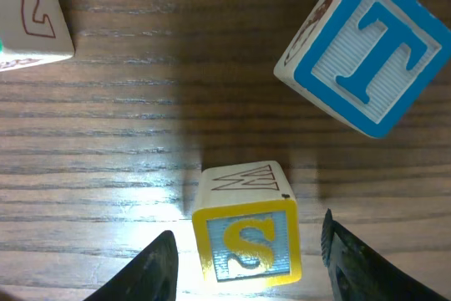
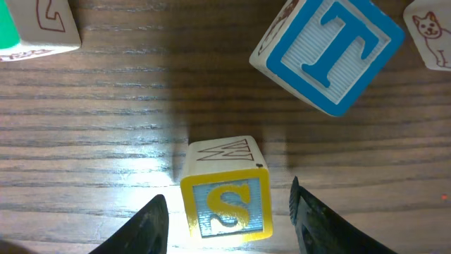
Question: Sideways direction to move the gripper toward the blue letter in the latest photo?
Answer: right

